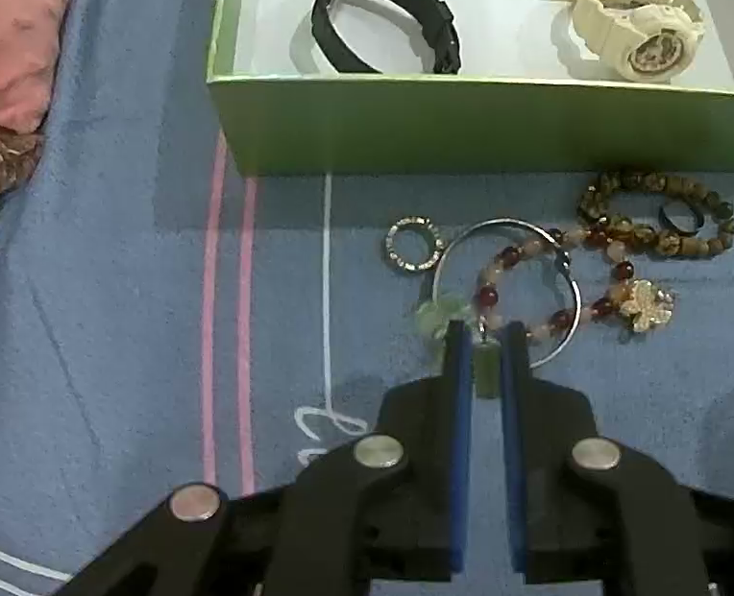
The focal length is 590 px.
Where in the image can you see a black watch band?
(383, 24)

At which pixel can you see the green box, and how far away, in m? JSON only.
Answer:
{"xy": [537, 141], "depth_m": 0.207}

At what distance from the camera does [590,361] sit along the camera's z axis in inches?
8.77

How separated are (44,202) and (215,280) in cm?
8.4

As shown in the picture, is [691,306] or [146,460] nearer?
[146,460]

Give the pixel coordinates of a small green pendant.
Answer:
(485, 383)

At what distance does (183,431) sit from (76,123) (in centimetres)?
13.5

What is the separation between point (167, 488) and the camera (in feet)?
0.674

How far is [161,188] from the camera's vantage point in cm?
22.8

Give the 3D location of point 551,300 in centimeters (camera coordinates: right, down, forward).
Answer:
(7.3, 0.2, 22.7)

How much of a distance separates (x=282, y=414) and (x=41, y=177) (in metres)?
0.140

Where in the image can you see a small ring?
(412, 245)

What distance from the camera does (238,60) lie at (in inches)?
8.35

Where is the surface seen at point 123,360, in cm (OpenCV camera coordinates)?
(-9.4, 2.7, 21.4)

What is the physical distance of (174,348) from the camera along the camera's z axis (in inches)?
8.51

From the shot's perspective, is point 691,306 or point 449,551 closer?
point 449,551

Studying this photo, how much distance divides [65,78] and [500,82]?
0.190 metres

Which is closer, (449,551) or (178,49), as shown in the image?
(449,551)

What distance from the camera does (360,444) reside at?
0.282 feet

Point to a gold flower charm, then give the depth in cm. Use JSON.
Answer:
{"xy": [641, 302], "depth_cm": 21.7}

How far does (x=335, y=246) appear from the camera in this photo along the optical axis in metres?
0.228

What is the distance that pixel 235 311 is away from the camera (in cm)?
22.1

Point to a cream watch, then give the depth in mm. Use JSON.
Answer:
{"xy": [633, 29], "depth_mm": 216}
